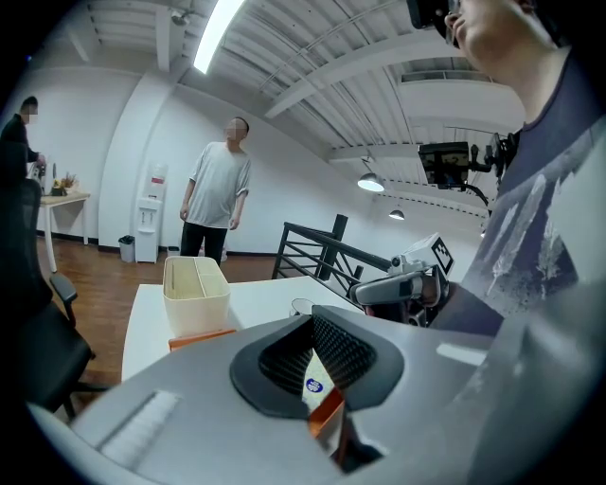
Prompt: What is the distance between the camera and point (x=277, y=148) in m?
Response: 2.52 metres

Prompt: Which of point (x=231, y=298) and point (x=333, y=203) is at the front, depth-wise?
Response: Point (x=231, y=298)

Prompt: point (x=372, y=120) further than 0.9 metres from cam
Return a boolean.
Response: True

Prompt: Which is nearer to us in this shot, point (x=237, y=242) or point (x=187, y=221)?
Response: Point (x=187, y=221)

